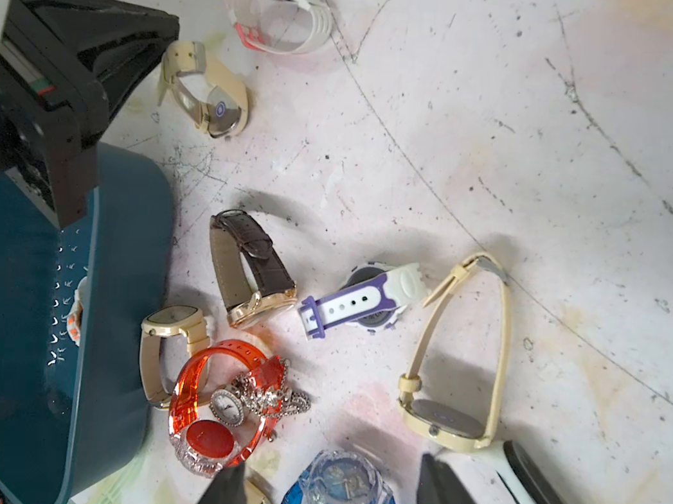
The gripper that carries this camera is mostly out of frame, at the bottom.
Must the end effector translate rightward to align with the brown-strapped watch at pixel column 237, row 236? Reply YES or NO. NO.
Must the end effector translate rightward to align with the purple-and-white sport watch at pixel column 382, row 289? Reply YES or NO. YES.
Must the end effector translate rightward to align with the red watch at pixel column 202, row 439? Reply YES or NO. NO.
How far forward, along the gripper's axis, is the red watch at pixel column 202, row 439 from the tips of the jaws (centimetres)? The fingertips would draw level with the red watch at pixel column 202, row 439 after a forward move of 11.9 centimetres.
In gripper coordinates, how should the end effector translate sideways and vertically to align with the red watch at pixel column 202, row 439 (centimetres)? The sideways and vertical offset from the gripper's axis to the red watch at pixel column 202, row 439 is 7.6 centimetres to the left and 12.5 centimetres down.
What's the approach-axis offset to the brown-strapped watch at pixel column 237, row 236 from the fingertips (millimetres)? To be level with the brown-strapped watch at pixel column 237, row 236, the gripper must still advance 149 millimetres.
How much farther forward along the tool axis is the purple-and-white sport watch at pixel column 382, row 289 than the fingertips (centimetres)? Projected onto the approach axis, the distance from the fingertips to the purple-and-white sport watch at pixel column 382, row 289 comes to 10.0 centimetres.
